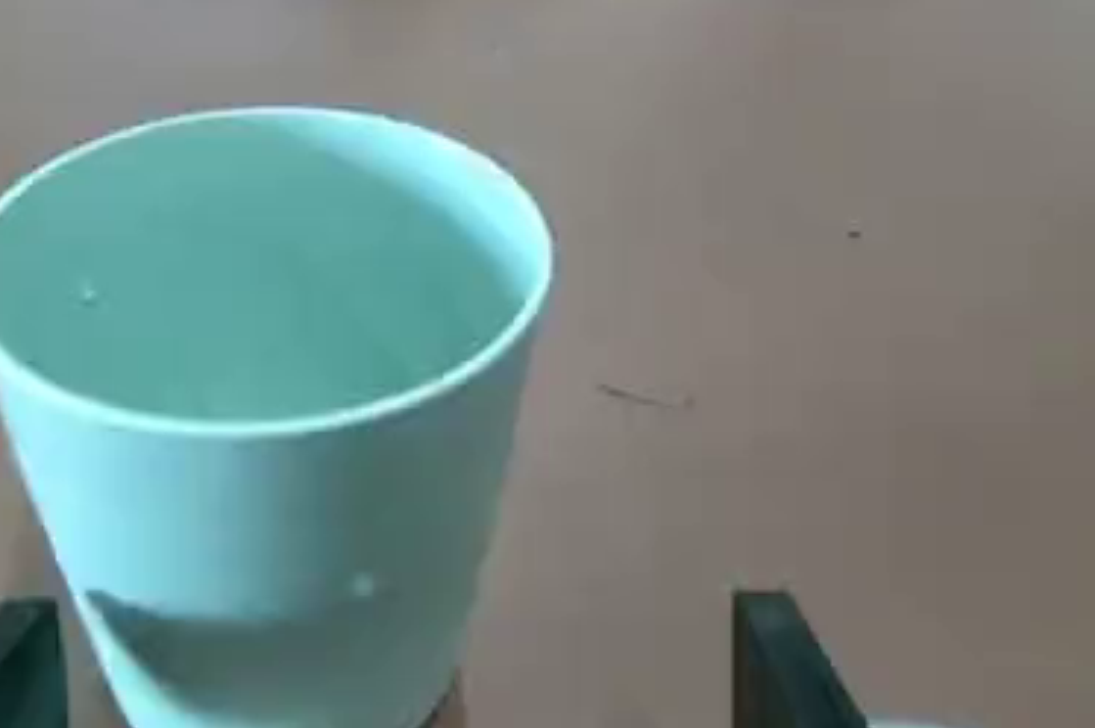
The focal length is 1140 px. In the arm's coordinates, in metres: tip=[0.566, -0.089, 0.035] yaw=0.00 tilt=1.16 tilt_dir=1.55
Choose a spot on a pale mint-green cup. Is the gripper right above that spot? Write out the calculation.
Pale mint-green cup: pixel (256, 444)
Going straight down, the gripper lands at: (407, 630)
Error right in the picture ≈ -0.015 m
Error up in the picture ≈ -0.017 m (measured parallel to the ground, though from here the point appears above the landing spot)
Picture right, in the arm's axes = (cos(yaw), sin(yaw)) = (cos(0.00), sin(0.00)) = (1.000, 0.000)
Picture up, in the arm's axes = (-sin(yaw), cos(yaw)) = (0.000, 1.000)
Move = error right · picture right + error up · picture up = -0.015 · (1.000, 0.000) + (-0.017) · (0.000, 1.000) = (-0.015, -0.017) m
Target = tip + move = (0.566, -0.089) + (-0.015, -0.017) = (0.551, -0.106) m
Distance to move = √((-0.015)² + (-0.017)²) = 0.023 m
Lined up (within 0.02 m)? 0.023 ≥ 0.02, so no
